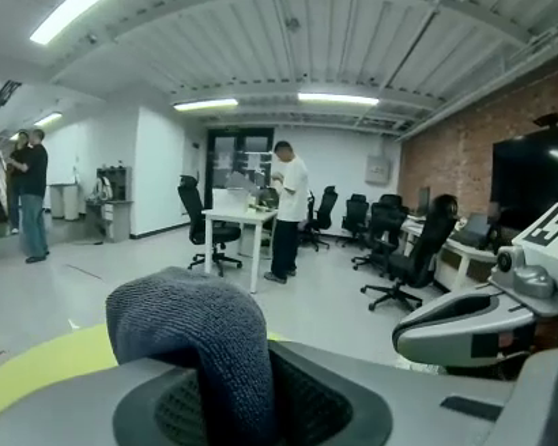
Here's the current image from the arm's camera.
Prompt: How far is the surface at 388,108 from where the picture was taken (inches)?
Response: Around 147.0 inches.

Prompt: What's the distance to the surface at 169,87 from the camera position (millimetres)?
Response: Around 3258 millimetres.

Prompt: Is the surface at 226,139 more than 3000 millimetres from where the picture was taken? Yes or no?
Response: Yes.

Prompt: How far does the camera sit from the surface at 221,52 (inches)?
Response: Around 95.5 inches.

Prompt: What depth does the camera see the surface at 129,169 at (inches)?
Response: Around 118.7 inches.

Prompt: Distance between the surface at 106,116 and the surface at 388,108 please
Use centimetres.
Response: Around 550.0 centimetres.

